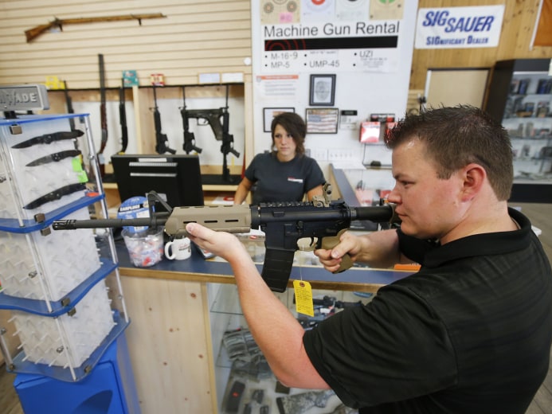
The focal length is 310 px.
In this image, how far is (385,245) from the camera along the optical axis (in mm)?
1170

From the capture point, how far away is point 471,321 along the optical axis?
0.58m

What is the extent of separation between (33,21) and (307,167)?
354cm

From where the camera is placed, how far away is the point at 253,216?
3.29 feet

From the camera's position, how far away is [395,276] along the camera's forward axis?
48.6 inches

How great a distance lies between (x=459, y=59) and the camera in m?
4.74

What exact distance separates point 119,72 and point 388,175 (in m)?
3.08

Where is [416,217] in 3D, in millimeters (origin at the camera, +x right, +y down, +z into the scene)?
(330, 25, 732)

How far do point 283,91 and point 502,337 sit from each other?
3.00m

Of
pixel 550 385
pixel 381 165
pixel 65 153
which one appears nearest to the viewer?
pixel 65 153

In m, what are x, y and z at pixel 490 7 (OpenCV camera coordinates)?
(3.05, -2.84, 4.44)

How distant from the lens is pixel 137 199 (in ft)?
4.12

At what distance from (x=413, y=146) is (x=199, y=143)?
3.30 meters

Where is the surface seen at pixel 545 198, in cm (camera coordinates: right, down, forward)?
(426, -13, 495)

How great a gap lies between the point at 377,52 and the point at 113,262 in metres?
2.97

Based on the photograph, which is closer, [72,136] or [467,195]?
[467,195]

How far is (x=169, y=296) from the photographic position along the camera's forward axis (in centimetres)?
137

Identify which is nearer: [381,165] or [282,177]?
[282,177]

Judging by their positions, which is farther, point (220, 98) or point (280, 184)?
point (220, 98)

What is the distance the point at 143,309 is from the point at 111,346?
7.8 inches

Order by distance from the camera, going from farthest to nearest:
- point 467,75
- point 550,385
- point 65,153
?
point 467,75, point 550,385, point 65,153

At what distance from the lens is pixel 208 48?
319cm

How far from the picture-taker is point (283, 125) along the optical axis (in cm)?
224
